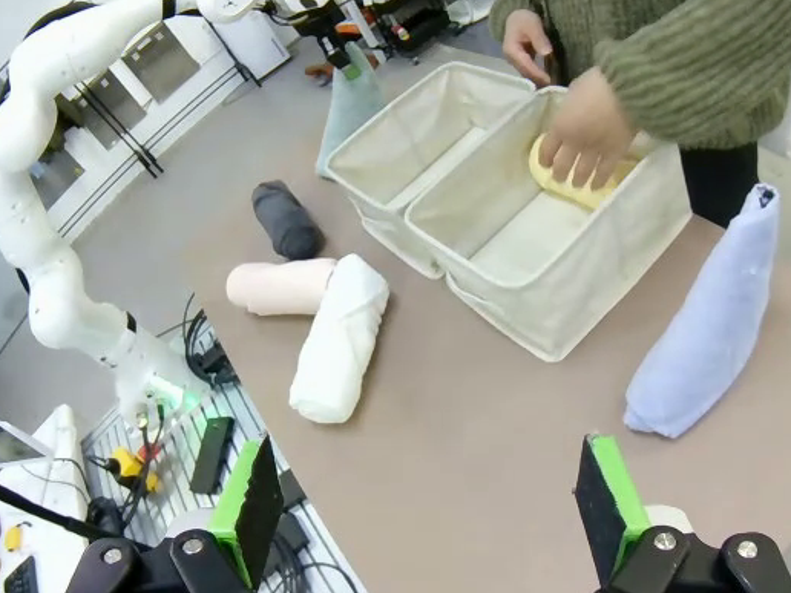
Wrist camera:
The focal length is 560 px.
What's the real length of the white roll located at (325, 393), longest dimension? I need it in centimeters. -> It's 21.9 cm long.
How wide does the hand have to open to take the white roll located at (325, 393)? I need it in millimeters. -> About 82 mm.
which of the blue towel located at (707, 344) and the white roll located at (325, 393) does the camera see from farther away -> The white roll is further.
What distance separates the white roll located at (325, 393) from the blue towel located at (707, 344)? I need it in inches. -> 16.7 in or so.
